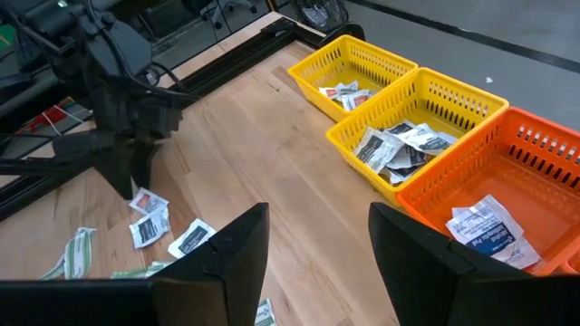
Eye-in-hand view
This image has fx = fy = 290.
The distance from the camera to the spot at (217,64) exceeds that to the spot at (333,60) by 0.145 meters.
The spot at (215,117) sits 0.523 meters from the camera.
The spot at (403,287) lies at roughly 0.079 meters from the camera.
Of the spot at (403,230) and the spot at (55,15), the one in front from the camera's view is the spot at (403,230).
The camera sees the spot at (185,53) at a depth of 3.149 meters.
